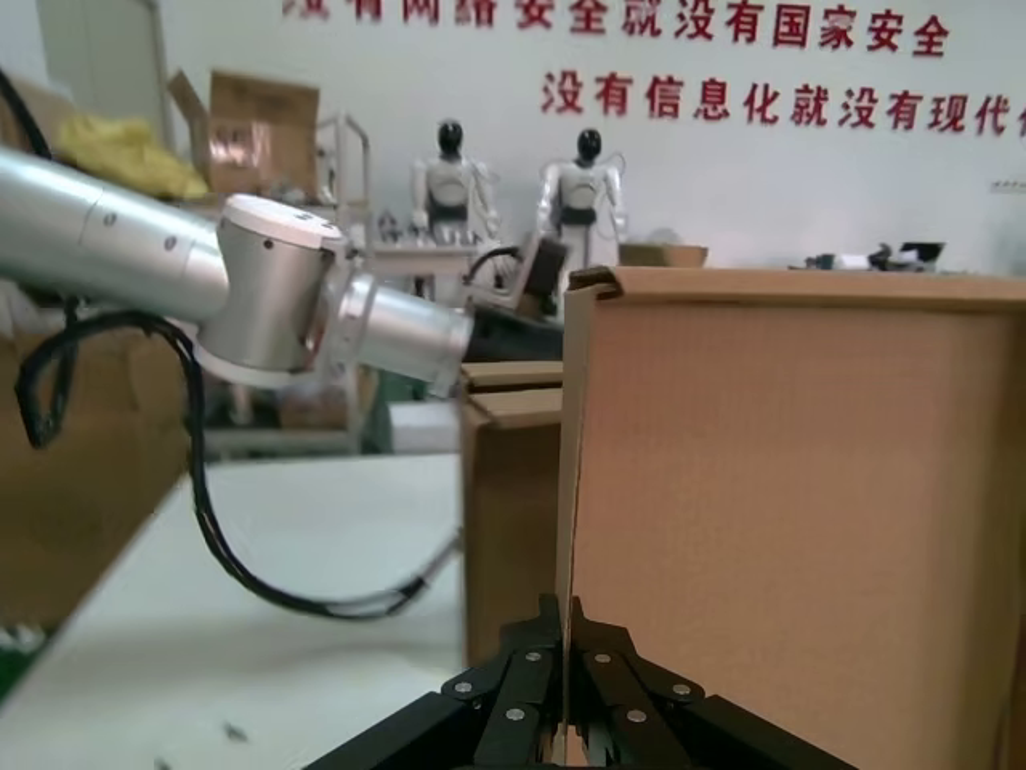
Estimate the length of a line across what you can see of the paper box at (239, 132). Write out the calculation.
Physical size: about 33.0 cm
Edge pixels: (190, 130), (315, 137)
Size in pixels = sqrt((315 - 190)^2 + (137 - 130)^2) = 125 px
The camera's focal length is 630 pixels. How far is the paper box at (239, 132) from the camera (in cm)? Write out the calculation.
Distance = focal length * physical size / size in pixels = 630 * 33.0 / 125 = 166.3 cm
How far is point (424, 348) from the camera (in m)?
0.45
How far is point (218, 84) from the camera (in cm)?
163.0
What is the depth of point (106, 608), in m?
0.54
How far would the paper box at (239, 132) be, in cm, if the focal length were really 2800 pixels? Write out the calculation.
Distance = focal length * physical size / size in pixels = 2800 * 33.0 / 125 = 739.2 cm
